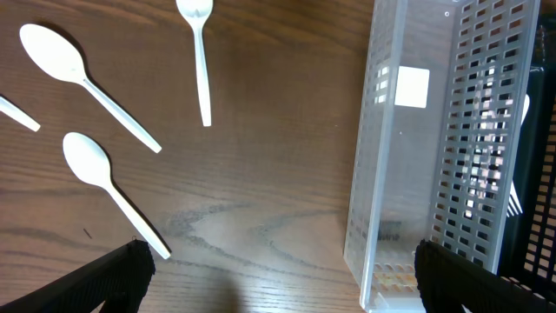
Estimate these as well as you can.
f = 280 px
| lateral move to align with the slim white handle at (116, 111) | 17.2 centimetres left |
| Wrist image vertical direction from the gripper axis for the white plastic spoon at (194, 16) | up |
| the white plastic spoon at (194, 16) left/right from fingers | 9.1 centimetres left |
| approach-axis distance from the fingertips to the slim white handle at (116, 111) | 21.6 centimetres |
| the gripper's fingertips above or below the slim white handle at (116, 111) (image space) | below |
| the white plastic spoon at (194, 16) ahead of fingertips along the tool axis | 26.0 centimetres |
